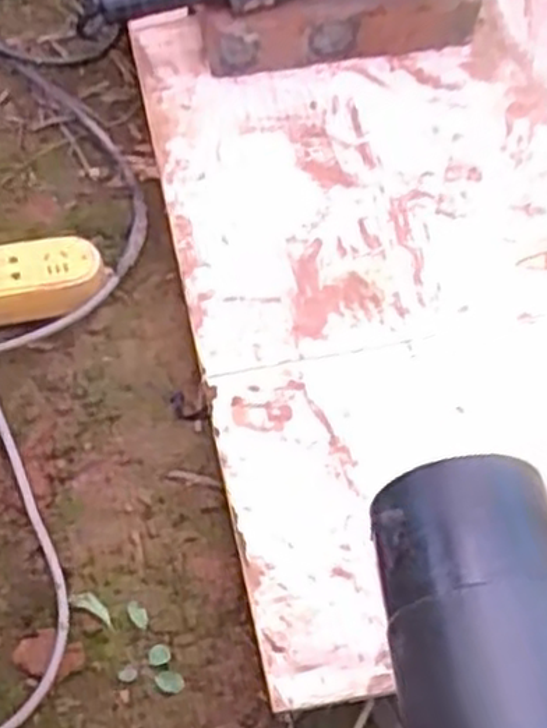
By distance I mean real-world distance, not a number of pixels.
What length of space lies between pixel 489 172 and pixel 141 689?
0.50 metres

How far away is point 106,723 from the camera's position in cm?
63.3

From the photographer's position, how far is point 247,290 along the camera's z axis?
757 mm

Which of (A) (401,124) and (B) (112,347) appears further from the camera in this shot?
(A) (401,124)

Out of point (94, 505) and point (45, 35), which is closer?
point (94, 505)

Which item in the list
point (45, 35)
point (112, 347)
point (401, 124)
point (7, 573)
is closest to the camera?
point (7, 573)

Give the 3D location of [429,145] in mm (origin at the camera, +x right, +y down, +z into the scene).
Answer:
(128, -182, 826)

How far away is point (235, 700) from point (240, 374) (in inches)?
9.28

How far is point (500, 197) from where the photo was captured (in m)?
0.81

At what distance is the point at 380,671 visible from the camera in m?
0.62

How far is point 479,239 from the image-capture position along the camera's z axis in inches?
30.98

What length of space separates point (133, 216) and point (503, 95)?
33.8 centimetres

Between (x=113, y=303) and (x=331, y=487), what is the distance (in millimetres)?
240

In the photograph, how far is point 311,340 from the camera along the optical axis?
738 millimetres

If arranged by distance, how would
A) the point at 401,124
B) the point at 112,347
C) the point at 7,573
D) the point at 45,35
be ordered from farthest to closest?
1. the point at 45,35
2. the point at 401,124
3. the point at 112,347
4. the point at 7,573

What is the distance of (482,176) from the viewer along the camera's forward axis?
81.6cm

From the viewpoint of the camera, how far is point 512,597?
41.7 centimetres

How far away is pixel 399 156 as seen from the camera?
0.82 m

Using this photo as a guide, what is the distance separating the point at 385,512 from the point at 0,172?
52.9cm

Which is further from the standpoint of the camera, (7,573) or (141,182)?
(141,182)

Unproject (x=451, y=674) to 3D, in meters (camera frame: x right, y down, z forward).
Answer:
(0.075, 0.132, 0.406)

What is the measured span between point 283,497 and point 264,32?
410 mm

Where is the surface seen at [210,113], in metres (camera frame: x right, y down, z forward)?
(-0.057, -0.217, 0.843)
